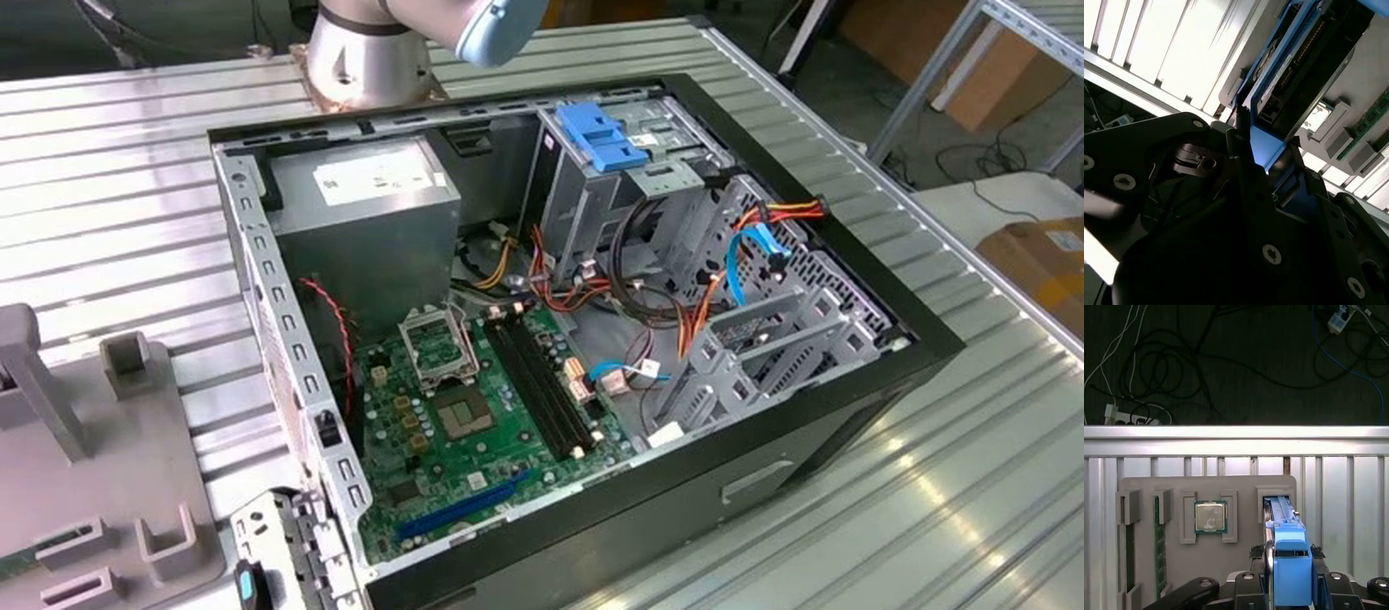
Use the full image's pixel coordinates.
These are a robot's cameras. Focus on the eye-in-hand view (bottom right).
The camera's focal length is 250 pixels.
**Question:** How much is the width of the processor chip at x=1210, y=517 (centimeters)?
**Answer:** Roughly 3.4 cm.

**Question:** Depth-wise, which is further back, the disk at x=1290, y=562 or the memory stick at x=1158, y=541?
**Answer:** The memory stick.

